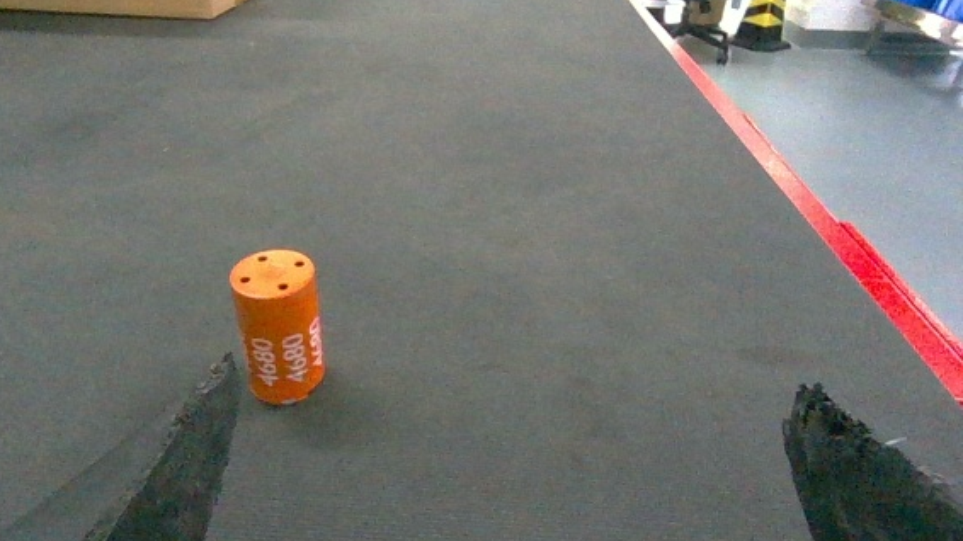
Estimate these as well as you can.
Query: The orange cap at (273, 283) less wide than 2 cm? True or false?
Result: false
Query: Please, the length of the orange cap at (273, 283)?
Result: roughly 9.0 cm
